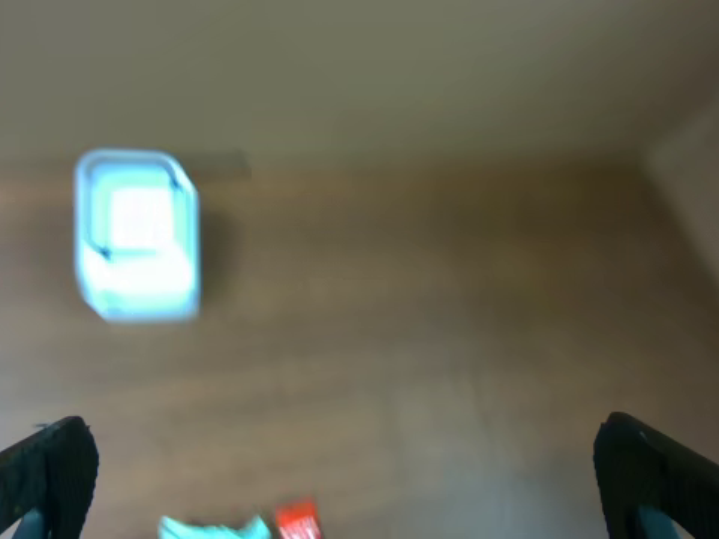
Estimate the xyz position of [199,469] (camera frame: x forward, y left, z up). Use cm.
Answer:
(41.6, 13.8, -17.3)

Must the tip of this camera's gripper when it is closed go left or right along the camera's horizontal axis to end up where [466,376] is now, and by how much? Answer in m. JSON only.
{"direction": "right", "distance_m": 0.121}

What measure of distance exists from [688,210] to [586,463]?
49.1 centimetres

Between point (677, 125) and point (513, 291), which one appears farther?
point (677, 125)

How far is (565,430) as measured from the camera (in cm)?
54.4

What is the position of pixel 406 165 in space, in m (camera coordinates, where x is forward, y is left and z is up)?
(0.667, -0.064, 0.142)

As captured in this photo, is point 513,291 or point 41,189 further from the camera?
point 513,291

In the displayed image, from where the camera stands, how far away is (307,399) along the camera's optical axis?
474 mm

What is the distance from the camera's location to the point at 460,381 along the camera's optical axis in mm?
535

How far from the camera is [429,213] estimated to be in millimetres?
641

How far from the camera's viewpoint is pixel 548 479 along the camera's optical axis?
50.9 centimetres

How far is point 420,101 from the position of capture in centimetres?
55.6

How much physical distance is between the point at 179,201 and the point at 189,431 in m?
0.208

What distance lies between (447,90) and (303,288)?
0.276 m

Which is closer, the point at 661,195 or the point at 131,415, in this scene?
the point at 131,415

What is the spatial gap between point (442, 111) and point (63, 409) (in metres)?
0.501

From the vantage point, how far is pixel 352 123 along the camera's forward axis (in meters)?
0.561

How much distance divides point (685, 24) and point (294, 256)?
516mm

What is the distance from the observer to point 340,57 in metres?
0.470

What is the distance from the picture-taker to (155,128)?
48.7 centimetres

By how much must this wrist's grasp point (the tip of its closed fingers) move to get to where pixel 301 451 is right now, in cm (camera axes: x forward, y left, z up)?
(35.3, 5.1, -13.5)

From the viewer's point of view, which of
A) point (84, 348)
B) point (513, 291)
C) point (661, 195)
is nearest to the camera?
point (84, 348)

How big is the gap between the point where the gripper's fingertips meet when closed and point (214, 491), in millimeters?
372

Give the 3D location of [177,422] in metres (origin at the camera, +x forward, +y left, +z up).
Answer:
(0.428, 0.162, -0.137)

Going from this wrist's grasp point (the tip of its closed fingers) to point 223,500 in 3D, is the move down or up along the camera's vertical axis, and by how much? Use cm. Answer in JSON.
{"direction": "down", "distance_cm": 16.3}

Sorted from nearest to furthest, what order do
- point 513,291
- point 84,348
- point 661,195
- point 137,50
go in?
point 137,50, point 84,348, point 513,291, point 661,195

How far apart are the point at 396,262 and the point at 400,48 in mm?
236
